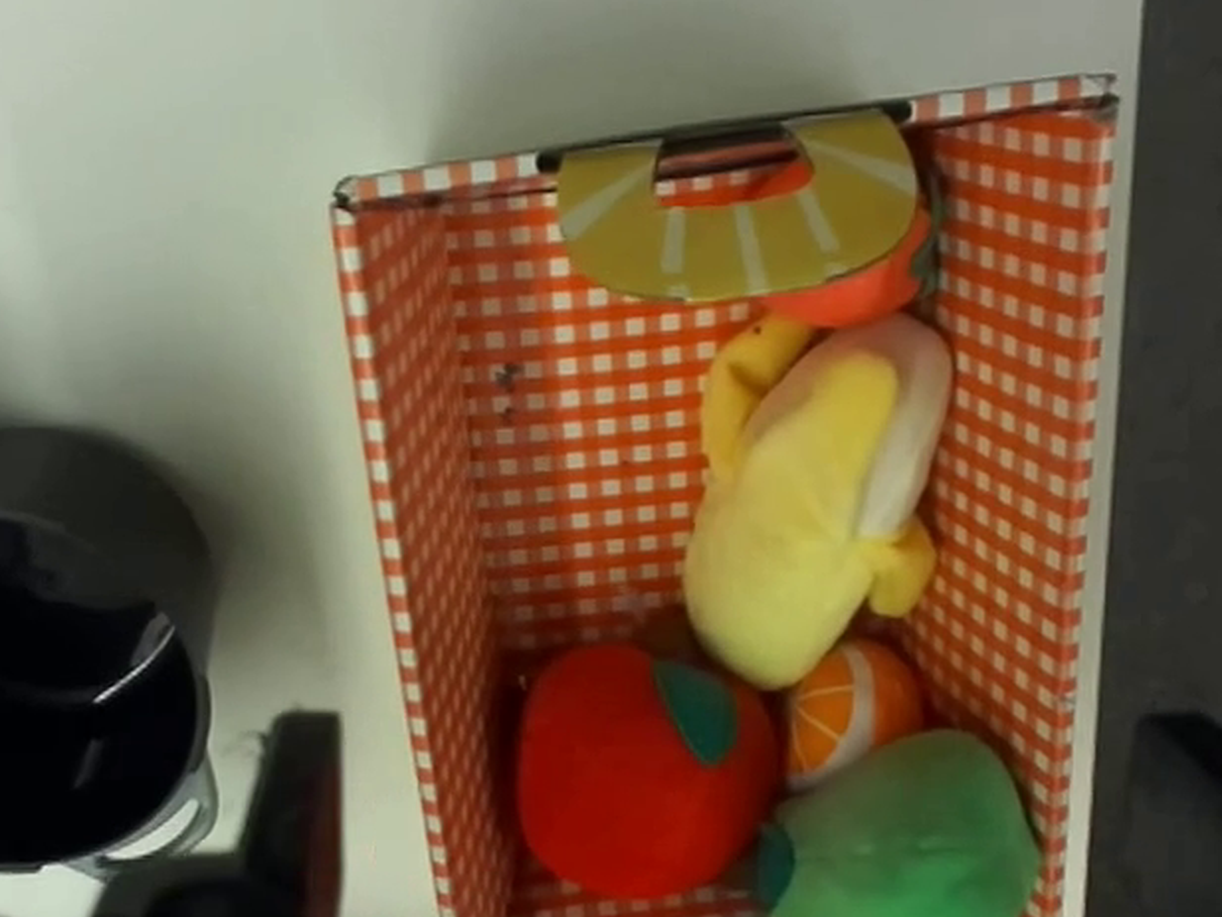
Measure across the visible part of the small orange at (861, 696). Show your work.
Physical size ≈ 4.5 cm
Endpoints: (787, 735), (914, 669)
Apparent size = √((914 − 787)² + (735 − 669)²) = 143 px
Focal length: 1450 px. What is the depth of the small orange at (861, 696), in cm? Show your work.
Depth = focal length × physical size / apparent size = 1450 × 4.5 / 143 = 45.6 cm
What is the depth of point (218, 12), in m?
0.401
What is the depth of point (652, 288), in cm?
31.6
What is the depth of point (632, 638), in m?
0.479
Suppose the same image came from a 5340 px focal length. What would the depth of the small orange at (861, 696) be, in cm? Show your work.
Depth = focal length × physical size / apparent size = 5340 × 4.5 / 143 = 168.0 cm
